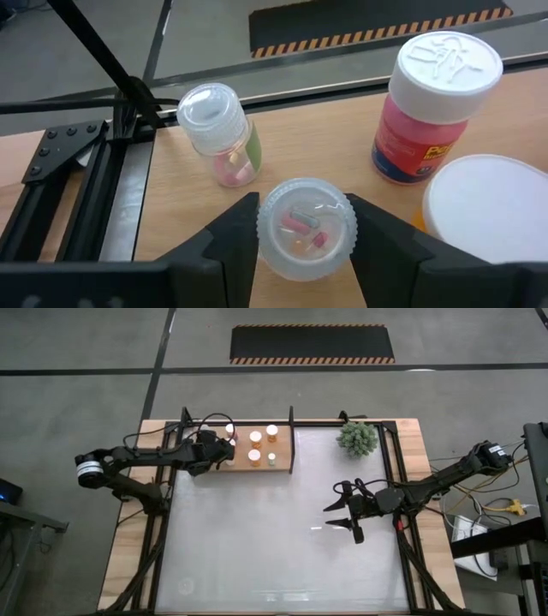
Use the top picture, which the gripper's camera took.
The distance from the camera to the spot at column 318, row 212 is 89 mm.
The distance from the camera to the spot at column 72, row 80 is 1672 mm.
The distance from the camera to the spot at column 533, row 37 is 1351 mm.
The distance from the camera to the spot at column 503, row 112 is 200 mm.
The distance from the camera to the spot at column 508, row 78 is 212 mm.
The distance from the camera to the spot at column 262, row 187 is 194 mm.
